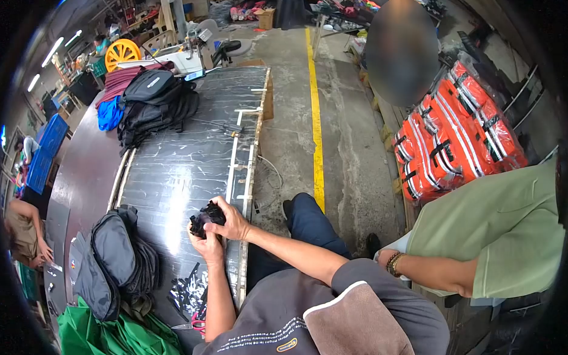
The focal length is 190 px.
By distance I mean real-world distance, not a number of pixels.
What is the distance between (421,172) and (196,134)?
1.425 m

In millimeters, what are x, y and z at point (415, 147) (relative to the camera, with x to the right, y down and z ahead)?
(1020, -236, 1171)

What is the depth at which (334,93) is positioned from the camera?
191.5 centimetres

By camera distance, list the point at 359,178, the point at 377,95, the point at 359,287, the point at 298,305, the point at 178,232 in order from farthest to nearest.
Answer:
the point at 377,95 > the point at 359,178 > the point at 178,232 > the point at 298,305 > the point at 359,287

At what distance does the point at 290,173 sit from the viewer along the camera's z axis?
4.885 feet

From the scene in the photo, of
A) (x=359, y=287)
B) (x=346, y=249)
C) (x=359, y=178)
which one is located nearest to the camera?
(x=359, y=287)

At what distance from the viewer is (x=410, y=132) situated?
126.2 centimetres

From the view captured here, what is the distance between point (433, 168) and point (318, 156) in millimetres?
929

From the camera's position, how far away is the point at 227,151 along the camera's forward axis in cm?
65.2

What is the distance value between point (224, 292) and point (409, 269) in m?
0.495

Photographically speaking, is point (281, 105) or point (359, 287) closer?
point (359, 287)

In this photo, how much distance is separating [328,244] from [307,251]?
19.5cm

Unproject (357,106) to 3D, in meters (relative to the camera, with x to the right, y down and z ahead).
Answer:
(0.830, -0.805, 1.896)

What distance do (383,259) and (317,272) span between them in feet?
0.853

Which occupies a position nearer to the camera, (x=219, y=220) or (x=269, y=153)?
(x=219, y=220)

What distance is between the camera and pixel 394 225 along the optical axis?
131.7 cm

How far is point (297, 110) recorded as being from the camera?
5.861ft

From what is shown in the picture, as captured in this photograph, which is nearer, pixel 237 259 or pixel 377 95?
pixel 237 259

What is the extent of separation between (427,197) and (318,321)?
1339 millimetres

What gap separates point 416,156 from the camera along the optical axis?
114.7cm

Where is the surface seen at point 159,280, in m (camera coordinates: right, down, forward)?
(-0.406, 0.333, 0.436)

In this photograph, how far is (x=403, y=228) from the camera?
127.7 centimetres

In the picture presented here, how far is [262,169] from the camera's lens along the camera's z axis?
56.68 inches
